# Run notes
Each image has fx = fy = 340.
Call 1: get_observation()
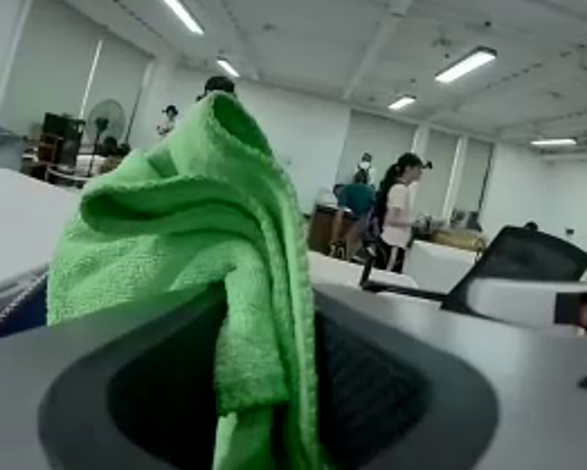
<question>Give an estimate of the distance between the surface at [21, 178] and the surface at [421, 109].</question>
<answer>Roughly 5.38 m</answer>
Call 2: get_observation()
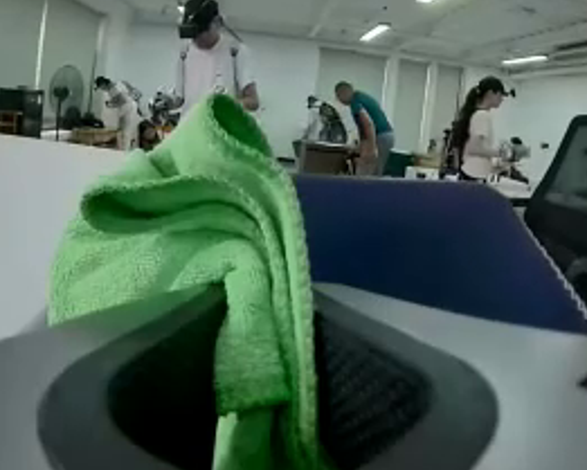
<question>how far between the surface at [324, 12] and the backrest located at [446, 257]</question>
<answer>Roughly 5.30 m</answer>
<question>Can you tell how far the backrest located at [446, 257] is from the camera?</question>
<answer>Roughly 0.25 m</answer>
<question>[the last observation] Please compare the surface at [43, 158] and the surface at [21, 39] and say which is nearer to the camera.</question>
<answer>The surface at [43, 158]</answer>
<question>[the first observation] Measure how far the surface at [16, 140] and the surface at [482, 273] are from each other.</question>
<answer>Roughly 3.83 m</answer>
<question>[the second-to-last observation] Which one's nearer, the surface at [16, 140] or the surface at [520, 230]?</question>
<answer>The surface at [520, 230]</answer>
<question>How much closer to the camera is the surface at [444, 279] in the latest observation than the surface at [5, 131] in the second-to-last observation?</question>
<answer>2.40 m</answer>
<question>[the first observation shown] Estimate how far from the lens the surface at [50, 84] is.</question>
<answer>Roughly 3.42 m</answer>
